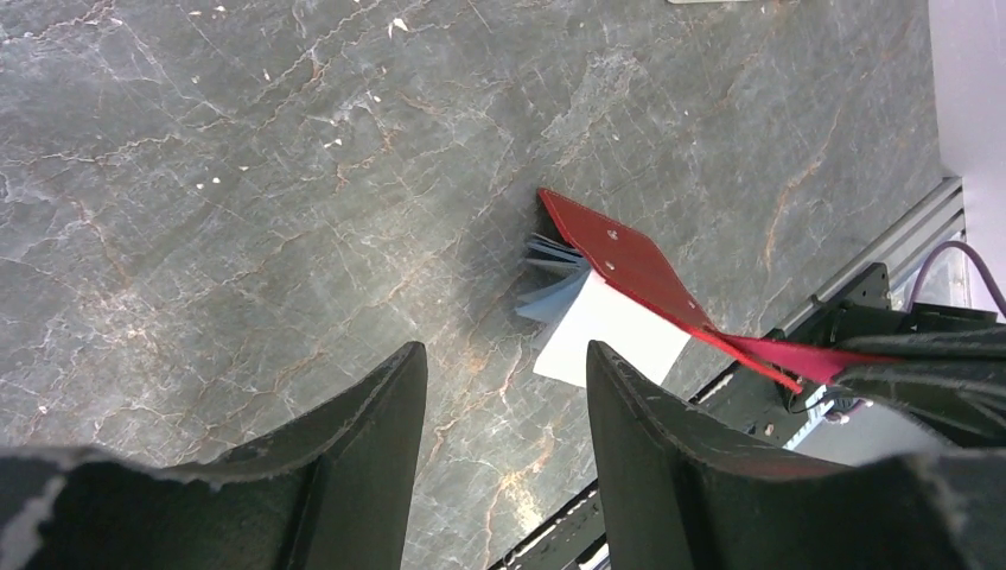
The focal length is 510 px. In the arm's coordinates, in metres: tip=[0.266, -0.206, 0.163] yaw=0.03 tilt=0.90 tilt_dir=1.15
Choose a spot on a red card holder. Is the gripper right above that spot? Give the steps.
Red card holder: pixel (623, 254)
Spot straight below the gripper: (372, 296)
Gap right in the image ≈ 0.139 m
Gap up in the image ≈ 0.022 m
Image right, in the arm's axes = (cos(yaw), sin(yaw)) = (cos(0.03), sin(0.03)) = (1.000, 0.030)
Image up, in the arm's axes = (-sin(yaw), cos(yaw)) = (-0.030, 1.000)
Move = gap right · image right + gap up · image up = 0.139 · (1.000, 0.030) + 0.022 · (-0.030, 1.000) = (0.138, 0.026) m
Goal = tip + move = (0.266, -0.206) + (0.138, 0.026) = (0.404, -0.180) m
Length of the move = √(0.138² + 0.026²) = 0.140 m
Lined up (within 0.02 m)? 0.140 ≥ 0.02, so no
